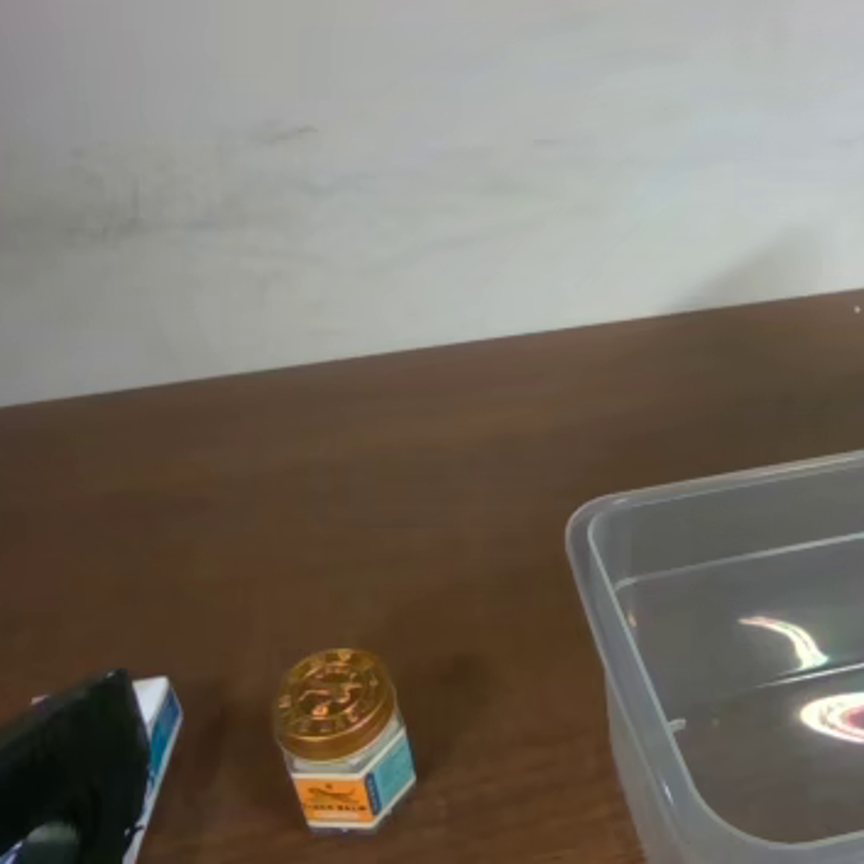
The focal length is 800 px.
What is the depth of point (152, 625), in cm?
36.6
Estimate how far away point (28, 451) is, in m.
0.519
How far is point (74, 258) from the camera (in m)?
0.547
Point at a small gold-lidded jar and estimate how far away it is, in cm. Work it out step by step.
Position in the image: (341, 733)
Edge pixels: (285, 755), (401, 727)
Size in pixels = sqrt((401 - 285)**2 + (755 - 727)**2) = 119 px
Physical size ~ 3.7 cm
Distance = focal length * physical size / size in pixels = 800 * 3.7 / 119 = 24.9 cm
